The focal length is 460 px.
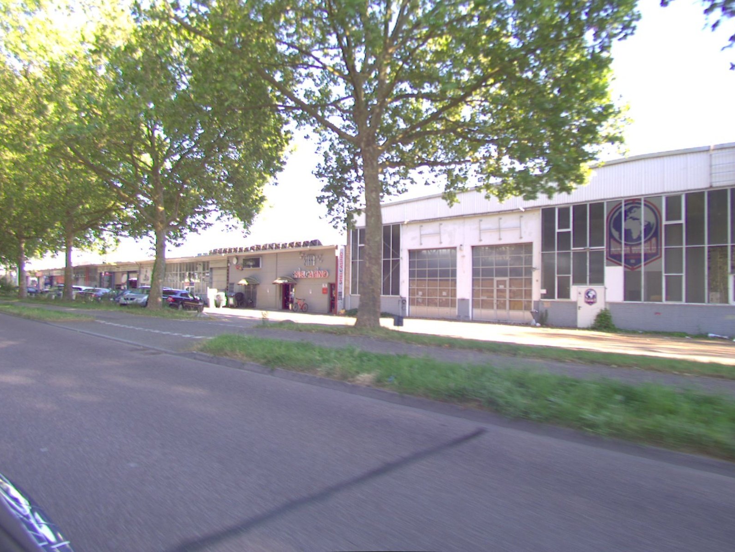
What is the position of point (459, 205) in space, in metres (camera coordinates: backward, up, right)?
(-28.35, 4.24, 5.75)

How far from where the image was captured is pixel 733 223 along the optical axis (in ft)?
61.9

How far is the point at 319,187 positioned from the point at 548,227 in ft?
41.5

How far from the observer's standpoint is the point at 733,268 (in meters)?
18.8

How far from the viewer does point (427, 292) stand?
30306mm

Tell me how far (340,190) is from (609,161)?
13.5 m

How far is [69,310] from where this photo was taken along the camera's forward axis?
19014 mm

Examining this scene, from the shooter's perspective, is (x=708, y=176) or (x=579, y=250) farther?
(x=579, y=250)

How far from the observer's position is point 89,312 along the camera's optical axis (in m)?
18.3

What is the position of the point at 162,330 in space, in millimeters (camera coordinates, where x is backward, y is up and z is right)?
(-12208, -1397, -5327)

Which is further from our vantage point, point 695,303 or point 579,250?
point 579,250

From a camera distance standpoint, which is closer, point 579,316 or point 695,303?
point 695,303

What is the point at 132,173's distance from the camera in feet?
89.4

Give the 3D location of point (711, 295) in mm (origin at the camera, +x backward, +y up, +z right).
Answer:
(-19337, -809, 15001)

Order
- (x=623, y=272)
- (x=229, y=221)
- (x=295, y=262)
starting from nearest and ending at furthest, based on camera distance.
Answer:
(x=623, y=272), (x=229, y=221), (x=295, y=262)

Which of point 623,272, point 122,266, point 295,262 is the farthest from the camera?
point 122,266

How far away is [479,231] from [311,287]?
623 inches

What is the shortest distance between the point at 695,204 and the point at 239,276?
123 ft

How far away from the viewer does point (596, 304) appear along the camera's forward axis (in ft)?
74.2

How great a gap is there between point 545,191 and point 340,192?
1182 centimetres

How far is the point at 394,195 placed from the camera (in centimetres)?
3190

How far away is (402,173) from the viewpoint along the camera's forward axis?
21.4 metres

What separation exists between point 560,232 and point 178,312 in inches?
736
